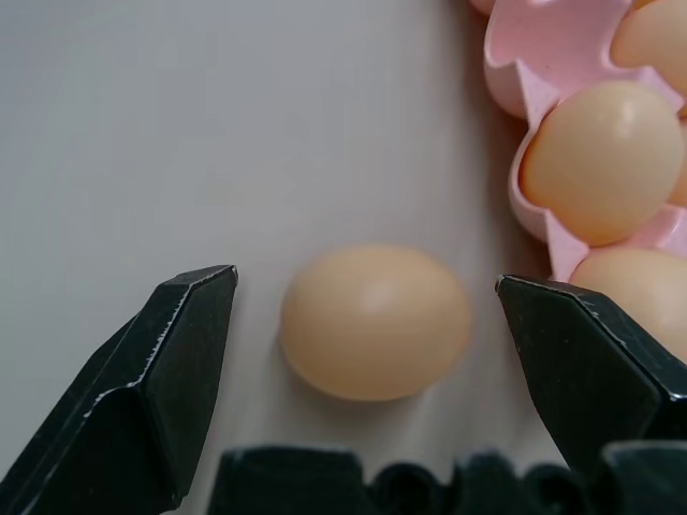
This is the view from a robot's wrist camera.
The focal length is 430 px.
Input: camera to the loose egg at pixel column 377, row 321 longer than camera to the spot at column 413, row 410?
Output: no
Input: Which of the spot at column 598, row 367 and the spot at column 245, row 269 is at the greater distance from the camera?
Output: the spot at column 245, row 269
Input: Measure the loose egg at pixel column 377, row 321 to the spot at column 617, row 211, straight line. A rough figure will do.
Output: about 7 centimeters
